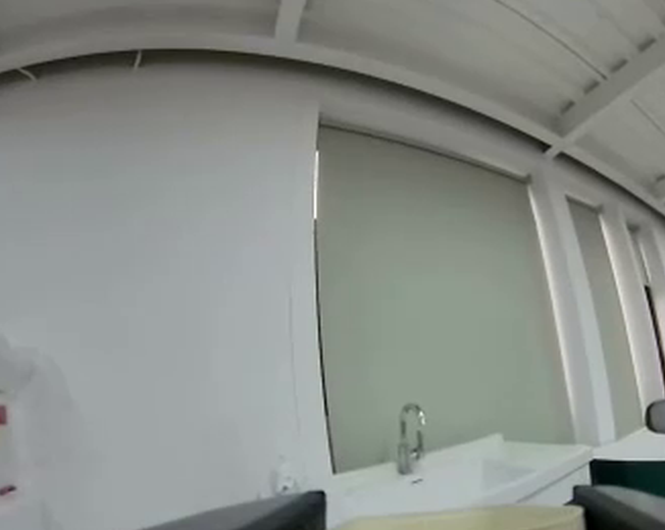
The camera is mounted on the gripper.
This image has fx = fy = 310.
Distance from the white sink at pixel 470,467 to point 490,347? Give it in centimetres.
69cm
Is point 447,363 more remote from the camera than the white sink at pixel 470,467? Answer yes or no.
Yes
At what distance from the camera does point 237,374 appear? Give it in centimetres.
101cm
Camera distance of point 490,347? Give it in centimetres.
139cm
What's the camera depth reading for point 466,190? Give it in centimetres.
180cm
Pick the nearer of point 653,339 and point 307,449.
Point 307,449
